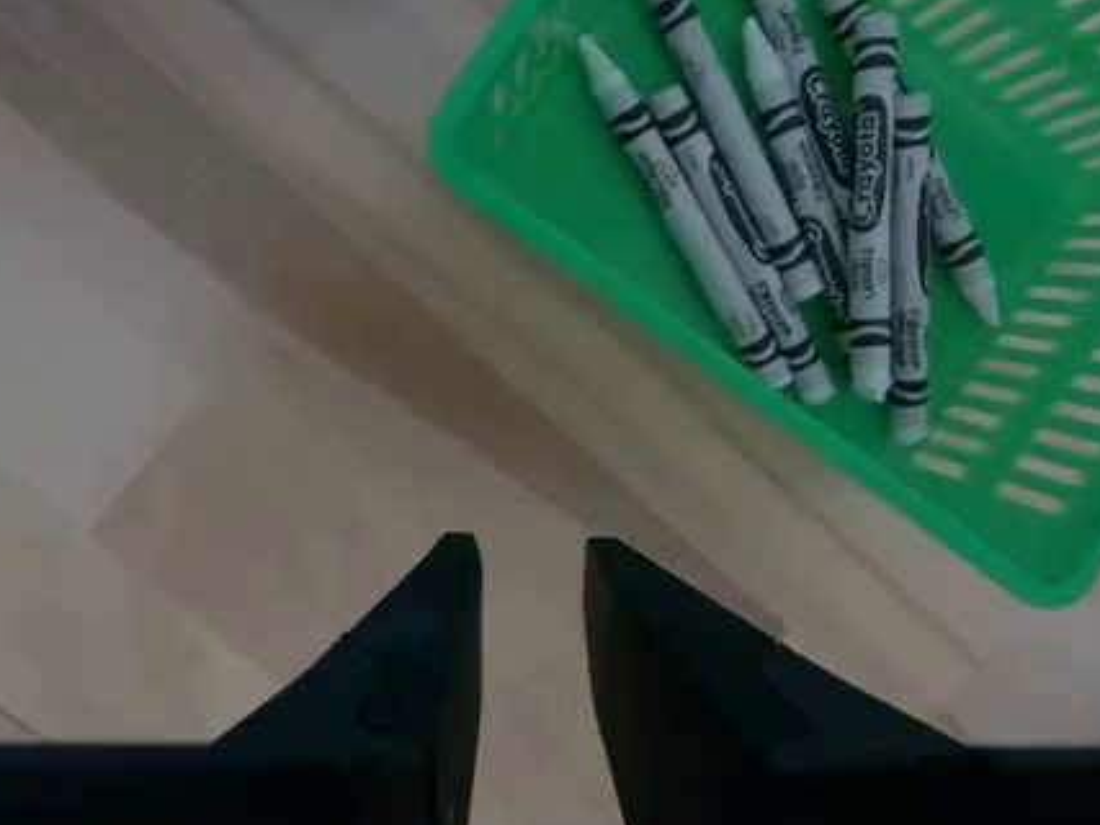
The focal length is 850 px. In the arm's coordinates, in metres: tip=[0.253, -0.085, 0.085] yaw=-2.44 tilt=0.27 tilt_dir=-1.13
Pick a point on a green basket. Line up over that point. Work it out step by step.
Green basket: pixel (1090, 55)
Where the gripper would land: (475, 458)
Offset right in the image ~ 0.127 m
Offset up in the image ~ 0.089 m
Image right, in the arm's axes = (cos(yaw), sin(yaw)) = (cos(-2.44), sin(-2.44)) = (-0.764, -0.645)
Image up, in the arm's axes = (-sin(yaw), cos(yaw)) = (0.645, -0.764)
Move = offset right * image right + offset up * image up = 0.127 * (-0.764, -0.645) + 0.089 * (0.645, -0.764) = (-0.040, -0.150) m
Target = tip + move = (0.253, -0.085) + (-0.040, -0.150) = (0.213, -0.235) m
Length of the move = sqrt((-0.040)**2 + (-0.150)**2) = 0.155 m
Lined up already (within 0.02 m)? 0.155 >= 0.02, so no
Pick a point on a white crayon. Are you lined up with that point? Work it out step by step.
White crayon: pixel (627, 114)
Where the gripper would land: (475, 458)
Offset right in the image ~ 0.033 m
Offset up in the image ~ 0.079 m
Image right, in the arm's axes = (cos(yaw), sin(yaw)) = (cos(-2.44), sin(-2.44)) = (-0.764, -0.645)
Image up, in the arm's axes = (-sin(yaw), cos(yaw)) = (0.645, -0.764)
Move = offset right * image right + offset up * image up = 0.033 * (-0.764, -0.645) + 0.079 * (0.645, -0.764) = (0.026, -0.082) m
Target = tip + move = (0.253, -0.085) + (0.026, -0.082) = (0.279, -0.167) m
Length of the move = sqrt(0.026**2 + (-0.082)**2) = 0.086 m
Lined up (within 0.02 m)? 0.086 >= 0.02, so no
